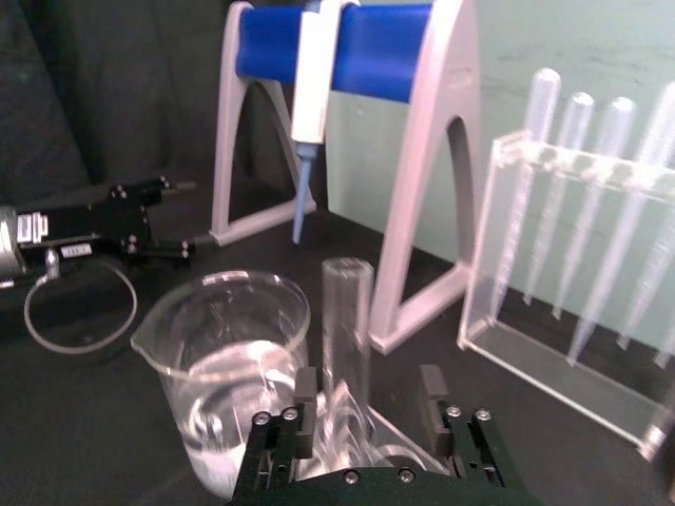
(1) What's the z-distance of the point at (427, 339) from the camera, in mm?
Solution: 390 millimeters
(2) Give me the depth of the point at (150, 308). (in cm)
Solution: 44 centimeters
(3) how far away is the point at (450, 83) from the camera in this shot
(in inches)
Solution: 12 inches
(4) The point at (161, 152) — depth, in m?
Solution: 0.80 meters
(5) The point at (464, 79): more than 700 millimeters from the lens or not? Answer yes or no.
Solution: no
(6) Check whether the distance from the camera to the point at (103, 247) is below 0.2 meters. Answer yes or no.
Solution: no
